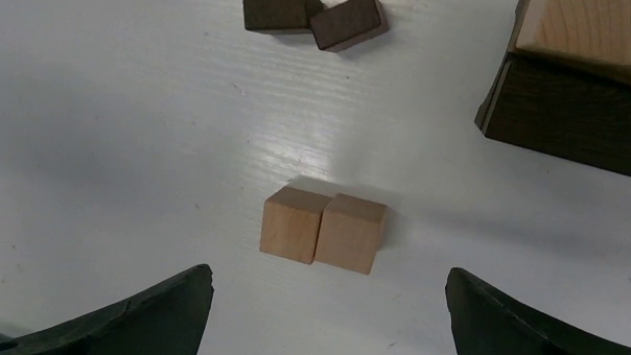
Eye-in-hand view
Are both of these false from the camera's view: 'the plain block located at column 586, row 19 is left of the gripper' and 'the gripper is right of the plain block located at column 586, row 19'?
yes
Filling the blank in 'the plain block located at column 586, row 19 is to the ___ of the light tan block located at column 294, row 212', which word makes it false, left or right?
left
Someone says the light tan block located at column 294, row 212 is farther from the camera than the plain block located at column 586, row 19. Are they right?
yes
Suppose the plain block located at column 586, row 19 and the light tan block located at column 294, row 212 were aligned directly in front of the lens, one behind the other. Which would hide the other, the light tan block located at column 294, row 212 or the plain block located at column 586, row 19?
the plain block
